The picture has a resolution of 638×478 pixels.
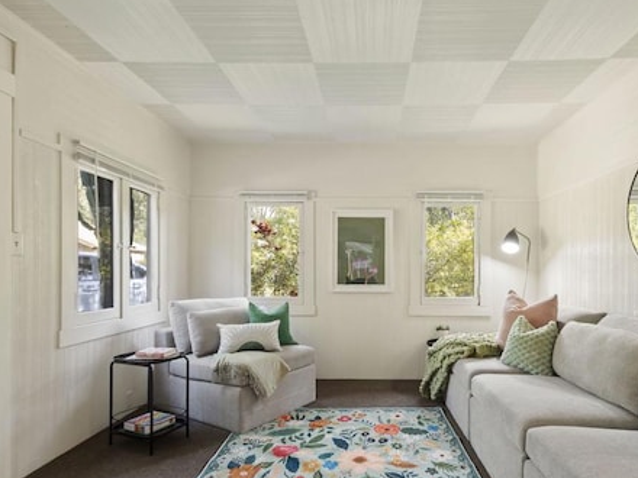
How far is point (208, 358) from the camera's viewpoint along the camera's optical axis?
10.6 feet

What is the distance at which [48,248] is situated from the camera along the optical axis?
2665 millimetres

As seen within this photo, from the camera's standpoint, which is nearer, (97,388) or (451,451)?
(451,451)

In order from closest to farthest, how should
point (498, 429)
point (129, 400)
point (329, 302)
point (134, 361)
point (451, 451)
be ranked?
1. point (498, 429)
2. point (451, 451)
3. point (134, 361)
4. point (129, 400)
5. point (329, 302)

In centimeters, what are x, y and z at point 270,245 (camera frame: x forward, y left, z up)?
(435, 49, -9)

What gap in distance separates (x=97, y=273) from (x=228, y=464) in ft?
5.53

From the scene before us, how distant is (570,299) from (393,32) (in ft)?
8.65

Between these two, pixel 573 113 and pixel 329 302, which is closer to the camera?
pixel 573 113

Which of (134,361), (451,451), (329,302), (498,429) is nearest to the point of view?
(498,429)

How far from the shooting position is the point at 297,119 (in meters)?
3.69

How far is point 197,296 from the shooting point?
4.40 m

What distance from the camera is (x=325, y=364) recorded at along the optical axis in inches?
162

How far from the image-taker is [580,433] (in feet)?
5.02

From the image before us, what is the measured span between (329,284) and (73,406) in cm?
234

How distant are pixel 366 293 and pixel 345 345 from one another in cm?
60

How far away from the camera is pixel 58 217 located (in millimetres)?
2745

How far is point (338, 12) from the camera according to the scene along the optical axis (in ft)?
7.17

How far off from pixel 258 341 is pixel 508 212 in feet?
9.36

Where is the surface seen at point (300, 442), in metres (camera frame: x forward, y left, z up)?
(2.64, 0.11, -1.40)

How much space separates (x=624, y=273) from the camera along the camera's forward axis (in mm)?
2511

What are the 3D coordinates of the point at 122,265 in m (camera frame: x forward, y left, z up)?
(3.34, 1.53, -0.23)

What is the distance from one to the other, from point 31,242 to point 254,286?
2.11 m

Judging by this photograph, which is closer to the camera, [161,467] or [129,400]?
[161,467]
